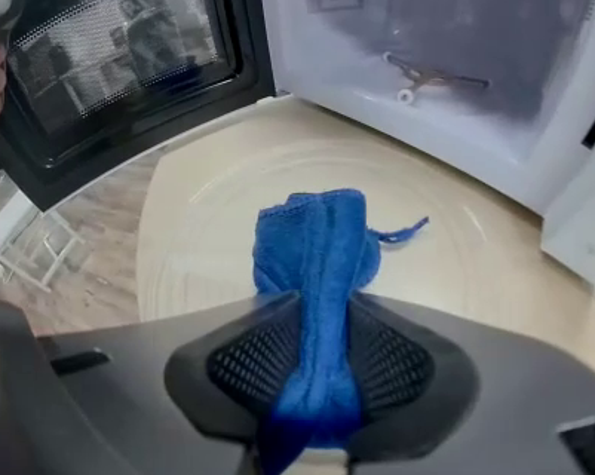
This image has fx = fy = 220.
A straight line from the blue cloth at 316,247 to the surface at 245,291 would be 2.7 in long.
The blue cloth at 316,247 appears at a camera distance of 4.6 in.
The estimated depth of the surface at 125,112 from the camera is 7.8 in.
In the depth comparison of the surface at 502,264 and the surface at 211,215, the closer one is the surface at 502,264.
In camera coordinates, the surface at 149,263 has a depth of 7.0 in.
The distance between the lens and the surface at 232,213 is 7.5 in.
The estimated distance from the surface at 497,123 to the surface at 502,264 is 5.4 in.
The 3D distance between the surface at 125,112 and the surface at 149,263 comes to 6.9 in.
